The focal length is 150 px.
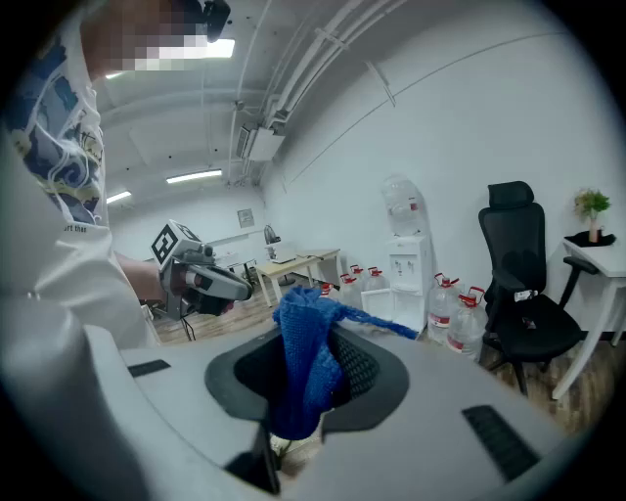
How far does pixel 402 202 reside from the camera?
1054mm

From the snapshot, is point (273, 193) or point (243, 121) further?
point (273, 193)

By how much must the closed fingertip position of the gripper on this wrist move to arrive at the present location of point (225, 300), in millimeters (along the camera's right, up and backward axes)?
(-138, -35, -112)

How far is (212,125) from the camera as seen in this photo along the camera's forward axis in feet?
6.421

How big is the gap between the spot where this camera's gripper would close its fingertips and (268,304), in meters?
2.619

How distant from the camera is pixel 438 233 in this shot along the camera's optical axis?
3.412ft

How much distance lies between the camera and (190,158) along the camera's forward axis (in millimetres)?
2471

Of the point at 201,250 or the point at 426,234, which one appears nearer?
the point at 201,250

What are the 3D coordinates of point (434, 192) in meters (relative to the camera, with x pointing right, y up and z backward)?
(1.019, 0.469, -0.978)

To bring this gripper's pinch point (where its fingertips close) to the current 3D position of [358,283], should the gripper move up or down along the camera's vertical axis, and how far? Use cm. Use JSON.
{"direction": "down", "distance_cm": 33.1}

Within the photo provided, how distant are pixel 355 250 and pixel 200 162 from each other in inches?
158.90

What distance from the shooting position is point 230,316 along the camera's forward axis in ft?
7.472

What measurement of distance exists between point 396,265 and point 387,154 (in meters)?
1.076

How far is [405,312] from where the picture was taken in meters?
1.238

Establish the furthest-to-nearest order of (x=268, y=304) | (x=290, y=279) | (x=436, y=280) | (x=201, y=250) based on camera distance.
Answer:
(x=290, y=279) > (x=268, y=304) > (x=436, y=280) > (x=201, y=250)

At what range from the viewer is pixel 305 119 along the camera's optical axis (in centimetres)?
197.8

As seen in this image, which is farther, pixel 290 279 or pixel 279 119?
pixel 290 279

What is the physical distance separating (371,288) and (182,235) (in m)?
1.653

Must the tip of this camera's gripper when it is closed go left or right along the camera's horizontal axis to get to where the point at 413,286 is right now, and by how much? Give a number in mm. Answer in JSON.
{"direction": "right", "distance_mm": 859}

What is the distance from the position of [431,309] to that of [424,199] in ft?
3.087

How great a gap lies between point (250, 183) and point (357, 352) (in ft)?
17.803

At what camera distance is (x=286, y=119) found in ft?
5.934

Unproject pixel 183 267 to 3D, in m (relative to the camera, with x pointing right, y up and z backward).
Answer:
(-0.199, -0.030, -0.184)

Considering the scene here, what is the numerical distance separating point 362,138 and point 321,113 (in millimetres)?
902

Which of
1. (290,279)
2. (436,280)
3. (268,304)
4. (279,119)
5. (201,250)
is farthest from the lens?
(290,279)

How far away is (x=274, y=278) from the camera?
1.559 metres

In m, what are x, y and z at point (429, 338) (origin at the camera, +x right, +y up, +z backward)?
(1.046, -0.800, -0.987)
